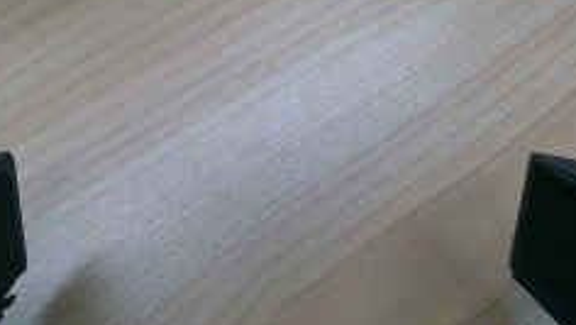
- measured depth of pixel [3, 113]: 4.6 inches
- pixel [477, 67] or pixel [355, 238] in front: pixel [355, 238]
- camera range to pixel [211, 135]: 4.7 inches
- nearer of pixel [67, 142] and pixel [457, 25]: pixel [67, 142]
